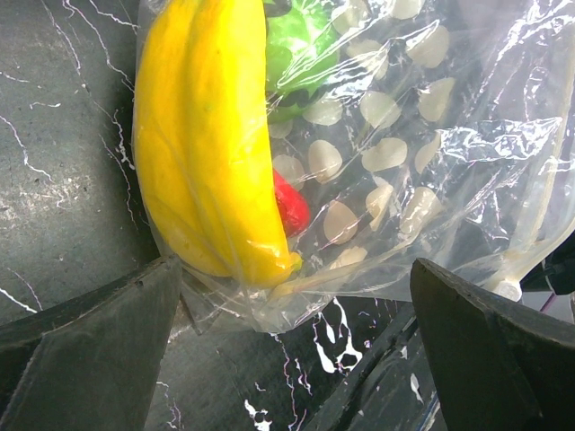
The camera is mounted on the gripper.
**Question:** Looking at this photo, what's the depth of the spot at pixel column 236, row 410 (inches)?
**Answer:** It's about 8.7 inches away.

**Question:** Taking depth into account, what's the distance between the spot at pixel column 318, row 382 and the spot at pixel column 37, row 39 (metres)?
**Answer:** Close to 0.257 metres.

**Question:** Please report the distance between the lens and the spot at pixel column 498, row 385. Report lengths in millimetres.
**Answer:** It's about 83 millimetres away.

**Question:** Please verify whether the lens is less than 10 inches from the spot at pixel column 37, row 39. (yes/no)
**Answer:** yes

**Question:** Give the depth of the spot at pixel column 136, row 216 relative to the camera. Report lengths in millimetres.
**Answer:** Roughly 206 millimetres from the viewpoint.

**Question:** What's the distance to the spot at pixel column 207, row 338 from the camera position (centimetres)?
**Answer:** Somewhere near 21.8 centimetres.

